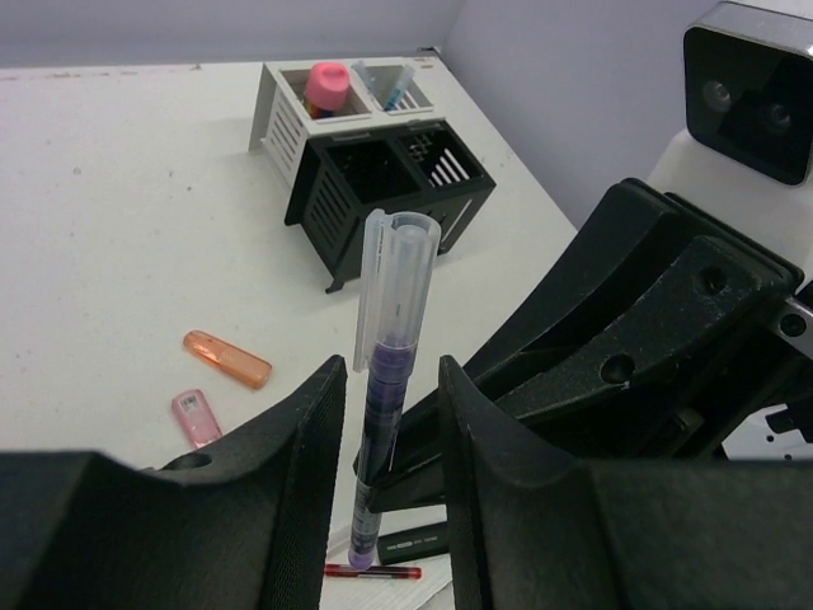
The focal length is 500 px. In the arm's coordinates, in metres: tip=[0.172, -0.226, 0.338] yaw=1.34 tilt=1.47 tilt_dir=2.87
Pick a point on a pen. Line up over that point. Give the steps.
Pen: at (402, 240)
Where the gripper would land: (254, 560)
Offset right in the picture ≈ -0.018 m (as if seen from straight overhead; perspective puts the point's pixel right of the landing spot)
Offset up in the picture ≈ 0.000 m
Picture right, in the arm's axes = (cos(yaw), sin(yaw)) = (cos(1.34), sin(1.34)) = (0.229, 0.973)
Picture up, in the arm's axes = (-sin(yaw), cos(yaw)) = (-0.973, 0.229)
Move = offset right × picture right + offset up × picture up = -0.018 × (0.229, 0.973) + 0.000 × (-0.973, 0.229) = (-0.004, -0.018) m
New position = tip + move = (0.172, -0.226) + (-0.004, -0.018) = (0.168, -0.244) m
Distance to move = √((-0.004)² + (-0.018)²) = 0.018 m
Lined up before the move (within 0.02 m)? 0.018 < 0.02, so yes
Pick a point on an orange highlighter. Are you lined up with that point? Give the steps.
Orange highlighter: at (249, 369)
Where the gripper would land: (254, 560)
Offset right in the picture ≈ -0.034 m
Offset up in the picture ≈ 0.158 m
Picture right, in the arm's axes = (cos(yaw), sin(yaw)) = (cos(1.34), sin(1.34)) = (0.229, 0.973)
Picture up, in the arm's axes = (-sin(yaw), cos(yaw)) = (-0.973, 0.229)
Move = offset right × picture right + offset up × picture up = -0.034 × (0.229, 0.973) + 0.158 × (-0.973, 0.229) = (-0.162, 0.003) m
New position = tip + move = (0.172, -0.226) + (-0.162, 0.003) = (0.010, -0.223) m
Distance to move = √((-0.162)² + 0.003²) = 0.162 m
Lined up (within 0.02 m)? 0.162 ≥ 0.02, so no
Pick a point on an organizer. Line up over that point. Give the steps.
Organizer: at (334, 197)
Where the gripper would land: (254, 560)
Offset right in the picture ≈ 0.011 m
Offset up in the picture ≈ 0.314 m
Picture right, in the arm's axes = (cos(yaw), sin(yaw)) = (cos(1.34), sin(1.34)) = (0.229, 0.973)
Picture up, in the arm's axes = (-sin(yaw), cos(yaw)) = (-0.973, 0.229)
Move = offset right × picture right + offset up × picture up = 0.011 × (0.229, 0.973) + 0.314 × (-0.973, 0.229) = (-0.303, 0.083) m
New position = tip + move = (0.172, -0.226) + (-0.303, 0.083) = (-0.131, -0.143) m
Distance to move = √((-0.303)² + 0.083²) = 0.314 m
Lined up before the move (within 0.02 m)? 0.314 ≥ 0.02, so no
